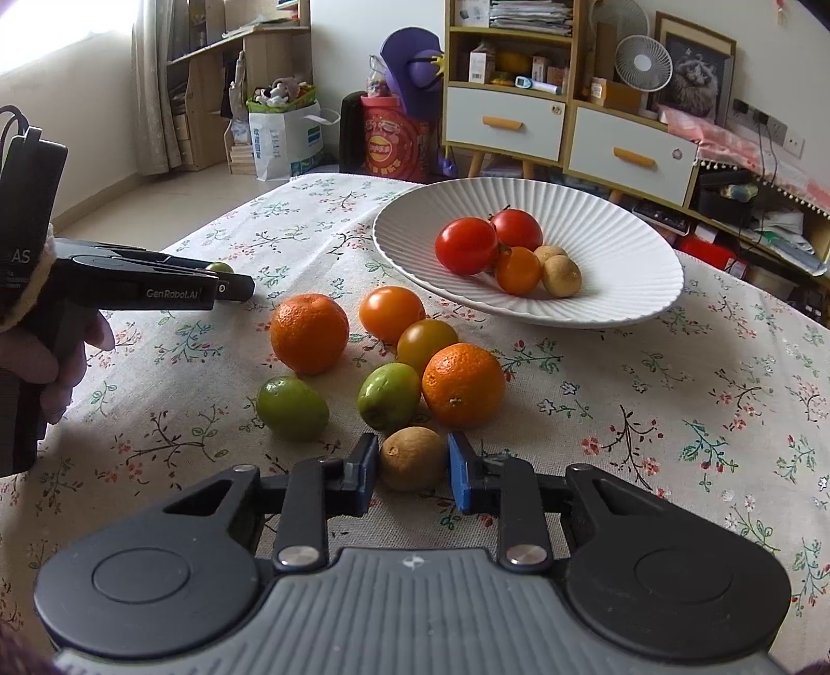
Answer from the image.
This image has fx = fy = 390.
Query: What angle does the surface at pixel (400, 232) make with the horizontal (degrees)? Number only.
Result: 27
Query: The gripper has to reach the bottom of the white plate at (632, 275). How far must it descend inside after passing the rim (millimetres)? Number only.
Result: 35
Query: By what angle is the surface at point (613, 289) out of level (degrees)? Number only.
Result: 25
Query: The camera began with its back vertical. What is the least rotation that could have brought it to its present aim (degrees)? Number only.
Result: 41
